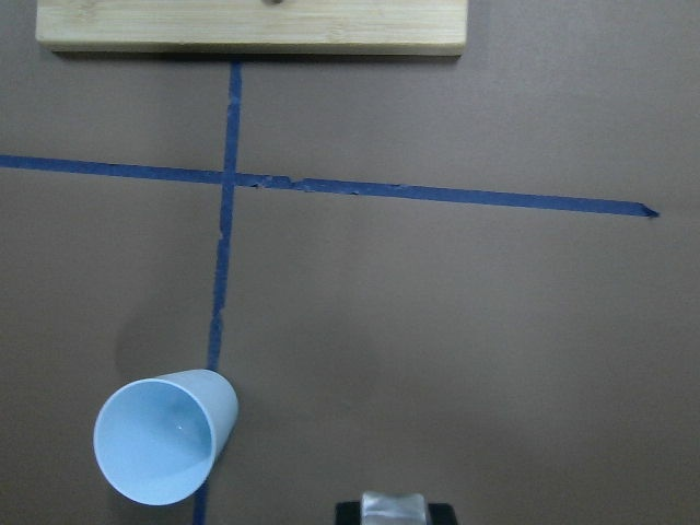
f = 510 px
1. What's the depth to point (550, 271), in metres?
I'd say 0.375 m.
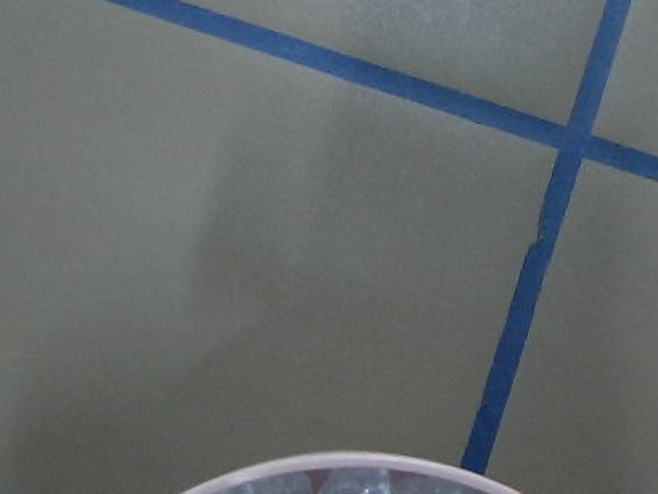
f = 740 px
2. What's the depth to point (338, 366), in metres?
I'd say 0.298 m.
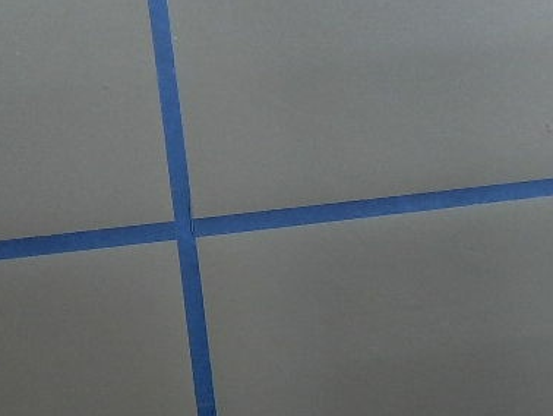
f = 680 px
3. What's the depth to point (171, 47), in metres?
I'd say 0.372 m.
